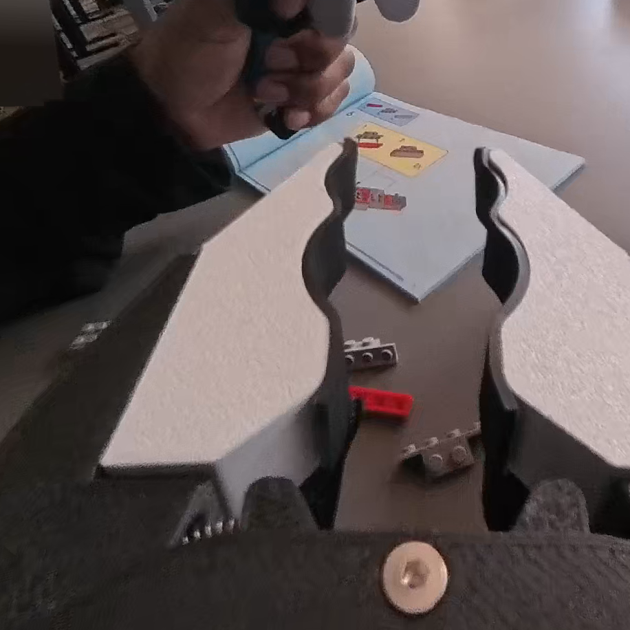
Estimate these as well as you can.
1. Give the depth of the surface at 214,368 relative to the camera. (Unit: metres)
about 0.081 metres
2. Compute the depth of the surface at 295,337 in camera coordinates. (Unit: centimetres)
about 8.3 centimetres
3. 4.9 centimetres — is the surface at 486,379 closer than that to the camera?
no
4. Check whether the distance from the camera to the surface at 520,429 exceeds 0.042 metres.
yes
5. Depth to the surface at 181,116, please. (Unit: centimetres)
about 30.4 centimetres
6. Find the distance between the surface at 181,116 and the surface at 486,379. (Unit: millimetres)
about 272 millimetres
